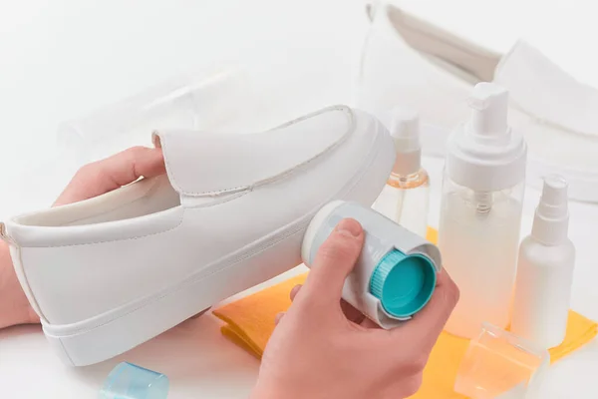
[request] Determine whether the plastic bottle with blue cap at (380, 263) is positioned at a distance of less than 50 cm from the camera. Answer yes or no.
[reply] no
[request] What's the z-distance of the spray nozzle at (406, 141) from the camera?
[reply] 87.6 cm
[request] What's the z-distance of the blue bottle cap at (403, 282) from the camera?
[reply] 76.6 cm
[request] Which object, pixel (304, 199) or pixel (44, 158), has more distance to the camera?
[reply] pixel (44, 158)
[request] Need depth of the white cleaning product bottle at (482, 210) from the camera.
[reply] 82.5 cm
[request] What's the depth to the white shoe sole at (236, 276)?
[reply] 83.8 cm
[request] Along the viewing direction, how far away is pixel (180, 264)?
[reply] 81.5 cm
